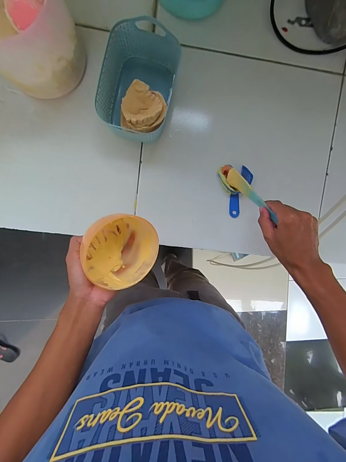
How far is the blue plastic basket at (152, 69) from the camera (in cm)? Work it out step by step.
Endpoints: (153, 17), (124, 137)
Real size ≈ 22.4 cm
Size in pixels = √((153 − 124)² + (137 − 17)²) = 123 px
Focal length ≈ 220 px
Depth = focal length × real size / size in pixels = 220 × 22.4 / 123 = 40.1 cm
